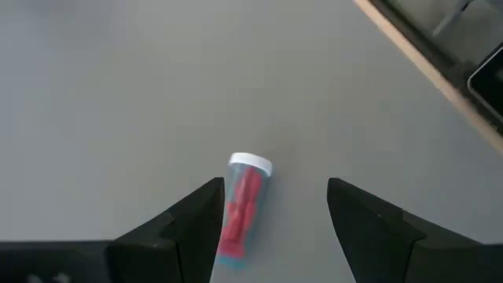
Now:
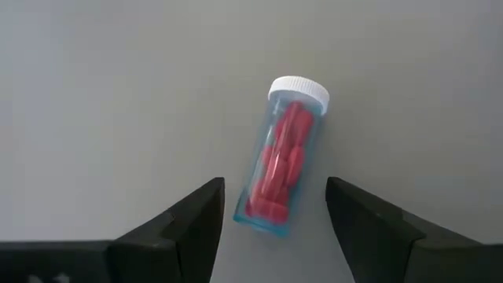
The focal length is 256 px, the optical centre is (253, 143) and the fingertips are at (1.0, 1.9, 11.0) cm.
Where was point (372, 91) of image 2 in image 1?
[305, 159]
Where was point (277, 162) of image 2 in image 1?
[236, 214]
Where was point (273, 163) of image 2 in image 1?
[236, 216]
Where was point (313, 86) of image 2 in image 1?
[261, 160]
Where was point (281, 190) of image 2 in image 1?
[238, 233]
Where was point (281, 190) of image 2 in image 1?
[238, 233]
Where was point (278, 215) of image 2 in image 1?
[237, 251]
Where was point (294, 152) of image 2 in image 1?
[248, 207]
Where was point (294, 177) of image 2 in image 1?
[248, 224]
